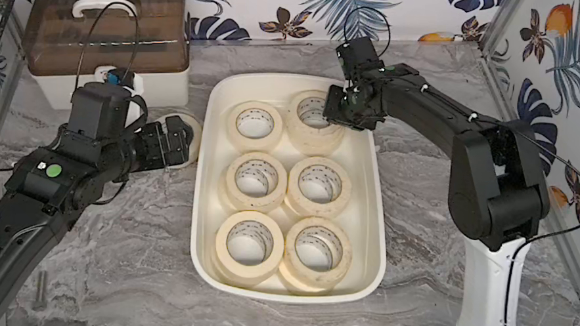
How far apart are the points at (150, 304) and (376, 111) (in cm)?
50.0
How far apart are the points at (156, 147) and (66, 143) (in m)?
0.14
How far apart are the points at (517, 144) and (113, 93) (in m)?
0.47
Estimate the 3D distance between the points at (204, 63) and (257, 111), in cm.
22.0
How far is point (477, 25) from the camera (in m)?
1.23
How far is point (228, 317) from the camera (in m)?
0.83
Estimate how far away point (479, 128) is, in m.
0.59
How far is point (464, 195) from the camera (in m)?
0.57
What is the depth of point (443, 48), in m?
1.23
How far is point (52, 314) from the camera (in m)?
0.83
